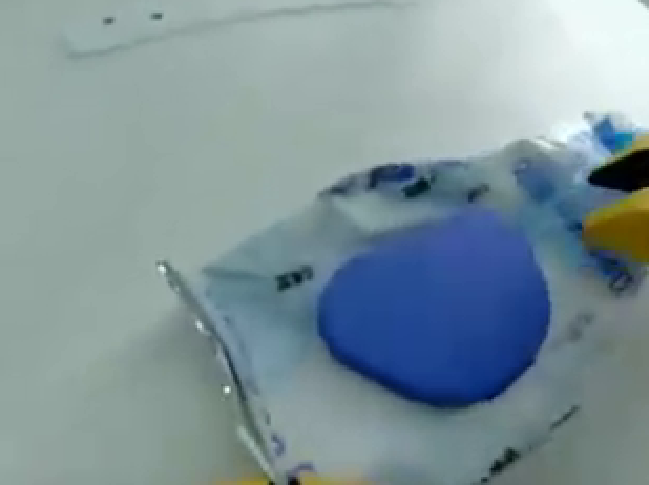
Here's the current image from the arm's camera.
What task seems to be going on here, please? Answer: The gripper seems to be handling a wrapper with a soft-looking blue lump on it.
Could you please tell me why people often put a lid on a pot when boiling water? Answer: A lid keeps the heat in, so the water boils sooner.
Compare the spot at (x=471, y=38) with the spot at (x=534, y=347): which one is closer to the camera? Answer: spot at (x=534, y=347)
What's the depth of the spot at (x=421, y=141) in this frame (centimeters)? Answer: 23.6
Find the depth of the spot at (x=221, y=13). Give it in centimeters. Answer: 27.6
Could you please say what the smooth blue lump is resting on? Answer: A crinkled, printed wrapper
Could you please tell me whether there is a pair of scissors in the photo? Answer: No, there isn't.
